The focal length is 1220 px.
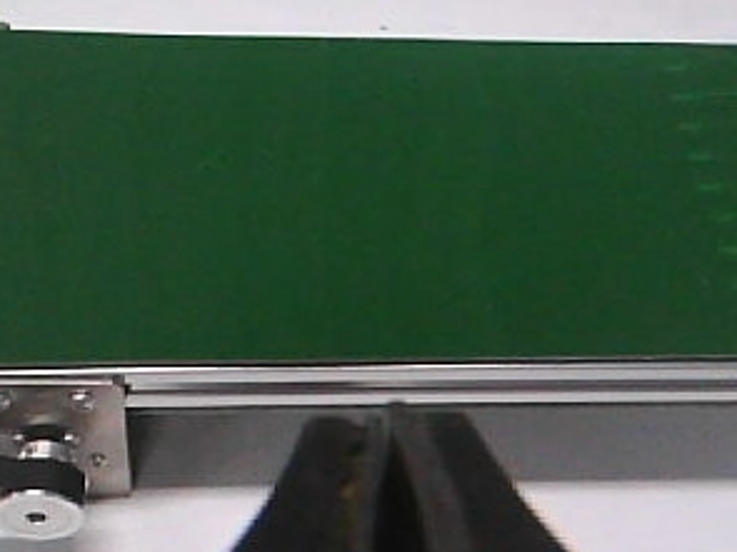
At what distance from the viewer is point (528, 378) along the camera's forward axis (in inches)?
14.76

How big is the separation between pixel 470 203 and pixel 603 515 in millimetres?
116

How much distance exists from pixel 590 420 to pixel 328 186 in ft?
0.42

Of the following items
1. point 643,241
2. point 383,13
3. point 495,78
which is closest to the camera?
point 643,241

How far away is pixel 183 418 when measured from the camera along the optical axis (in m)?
0.43

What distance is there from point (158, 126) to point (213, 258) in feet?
0.21

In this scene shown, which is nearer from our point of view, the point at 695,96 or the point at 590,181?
the point at 590,181

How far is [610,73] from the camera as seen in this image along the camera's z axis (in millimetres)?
455

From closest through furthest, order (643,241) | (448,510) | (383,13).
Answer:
(448,510), (643,241), (383,13)

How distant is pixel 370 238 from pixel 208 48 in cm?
10.6

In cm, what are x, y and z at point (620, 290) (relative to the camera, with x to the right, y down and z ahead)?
(8.1, 0.5, 39.1)

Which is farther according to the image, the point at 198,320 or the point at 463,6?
the point at 463,6

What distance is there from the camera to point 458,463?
0.11 meters

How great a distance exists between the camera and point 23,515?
37.0cm

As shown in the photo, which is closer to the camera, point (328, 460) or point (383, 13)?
point (328, 460)

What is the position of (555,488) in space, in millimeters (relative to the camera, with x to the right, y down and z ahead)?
(65, 73, 428)

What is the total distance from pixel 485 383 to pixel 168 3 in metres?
0.28

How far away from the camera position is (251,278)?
38.6cm

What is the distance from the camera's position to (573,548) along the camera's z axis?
16.33 inches

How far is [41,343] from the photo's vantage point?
1.198 feet

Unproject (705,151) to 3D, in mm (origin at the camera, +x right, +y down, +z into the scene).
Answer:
(120, -44, 434)

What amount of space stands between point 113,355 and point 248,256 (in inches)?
2.15

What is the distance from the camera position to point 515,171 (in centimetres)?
42.2
